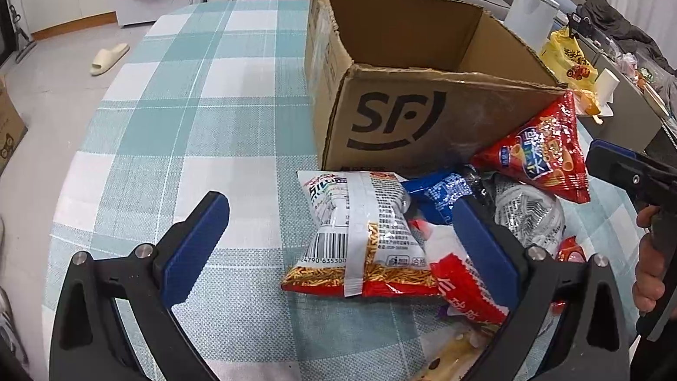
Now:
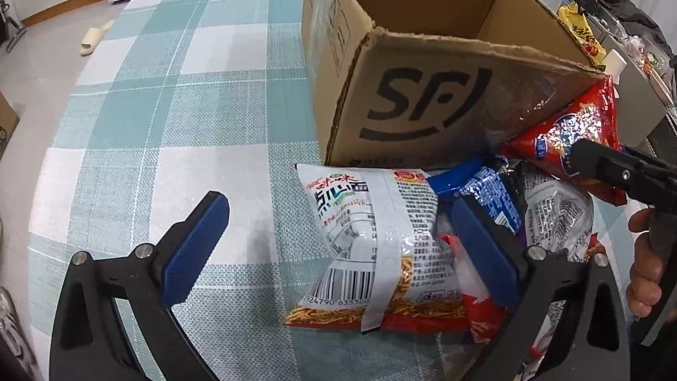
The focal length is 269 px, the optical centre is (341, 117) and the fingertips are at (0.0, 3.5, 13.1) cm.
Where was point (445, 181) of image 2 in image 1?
[418, 184]
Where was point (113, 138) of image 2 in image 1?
[140, 146]
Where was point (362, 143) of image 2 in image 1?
[349, 152]
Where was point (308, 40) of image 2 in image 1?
[310, 72]
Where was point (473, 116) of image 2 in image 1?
[438, 130]
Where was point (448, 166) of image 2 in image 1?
[424, 174]
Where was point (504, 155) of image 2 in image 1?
[472, 164]
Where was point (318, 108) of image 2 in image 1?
[317, 128]
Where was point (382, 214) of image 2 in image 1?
[355, 196]
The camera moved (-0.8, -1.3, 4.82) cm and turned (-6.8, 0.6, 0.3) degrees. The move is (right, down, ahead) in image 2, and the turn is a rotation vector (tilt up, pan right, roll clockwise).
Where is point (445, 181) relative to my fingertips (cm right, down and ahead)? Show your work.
Same point in image 1: (418, 184)
Lens distortion: too large to triangulate
Depth by eye: about 16.3 cm
Right of the camera: about 6.8 cm
Down from the camera: about 4.2 cm
From the fingertips = (right, down, depth) - fingertips = (6.8, 4.2, 16.3) - (0.0, 3.5, 13.1) = (6.8, 0.7, 3.2) cm
Between the fingers? no
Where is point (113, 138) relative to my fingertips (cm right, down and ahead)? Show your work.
Same point in image 1: (140, 146)
Lens distortion: too large to triangulate
Depth by eye: about 17.3 cm
Right of the camera: about -20.2 cm
Down from the camera: about 1.8 cm
From the fingertips = (right, down, depth) - fingertips = (-20.2, 1.8, 17.3) - (0.0, 3.5, 13.1) = (-20.2, -1.7, 4.2) cm
Between the fingers? no
